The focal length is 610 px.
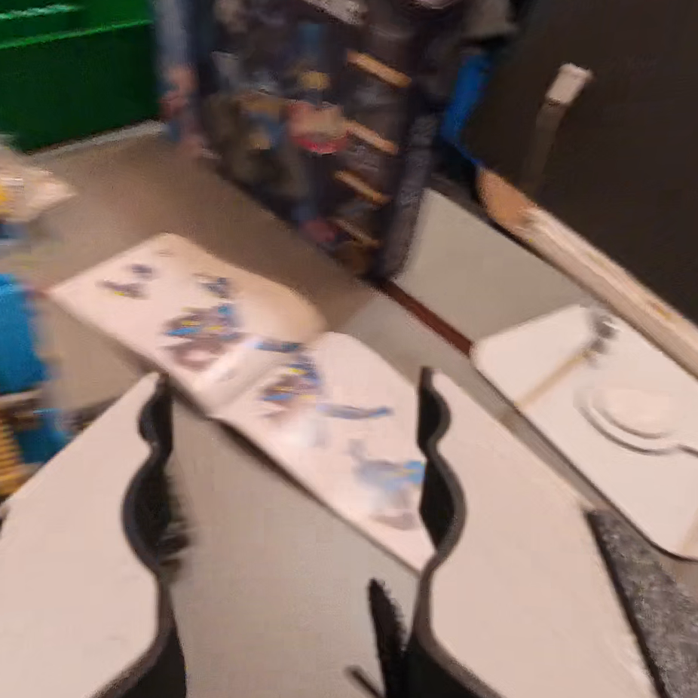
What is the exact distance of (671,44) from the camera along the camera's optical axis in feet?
1.23

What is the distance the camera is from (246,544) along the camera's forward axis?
352mm

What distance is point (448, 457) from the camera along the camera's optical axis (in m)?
0.10

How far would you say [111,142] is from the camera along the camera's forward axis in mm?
671

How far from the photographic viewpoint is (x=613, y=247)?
387 millimetres

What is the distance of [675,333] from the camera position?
342mm

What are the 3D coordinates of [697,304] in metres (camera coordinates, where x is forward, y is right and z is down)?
(0.353, 0.186, -0.019)

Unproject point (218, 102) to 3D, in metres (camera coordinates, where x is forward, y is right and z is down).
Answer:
(0.602, -0.128, -0.222)

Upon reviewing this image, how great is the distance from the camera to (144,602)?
7.1cm

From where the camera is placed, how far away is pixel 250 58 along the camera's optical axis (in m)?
0.54

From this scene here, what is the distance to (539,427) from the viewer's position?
0.47m

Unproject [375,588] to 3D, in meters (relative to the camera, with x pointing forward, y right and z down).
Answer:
(0.345, 0.013, 0.145)
